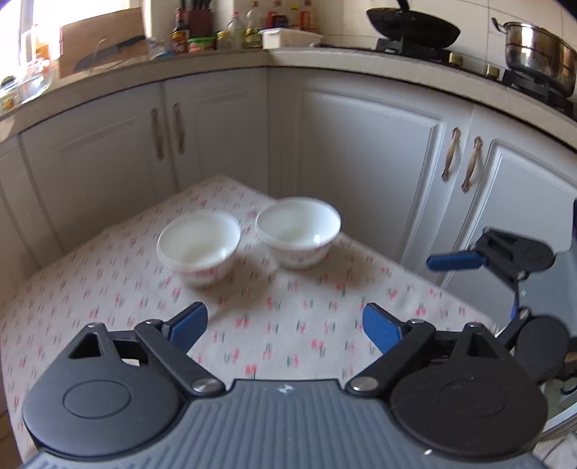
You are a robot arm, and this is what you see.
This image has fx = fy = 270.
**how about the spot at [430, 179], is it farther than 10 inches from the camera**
yep

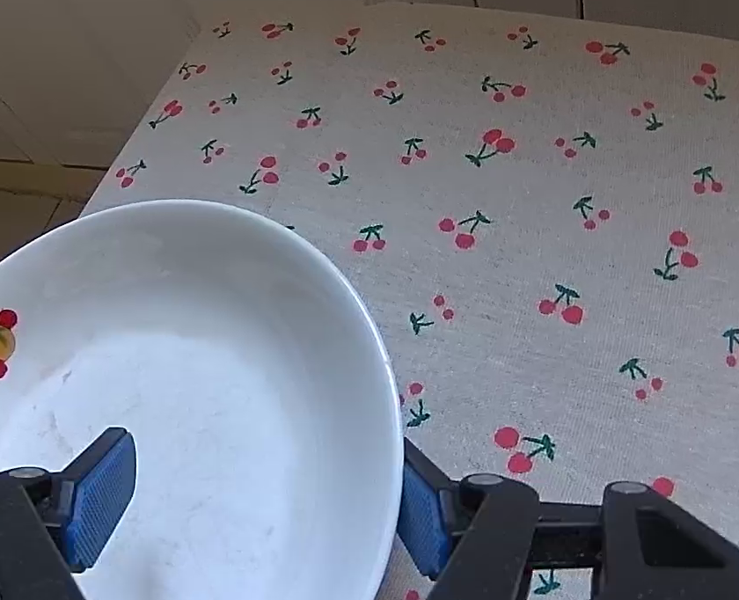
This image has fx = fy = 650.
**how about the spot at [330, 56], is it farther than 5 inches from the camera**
yep

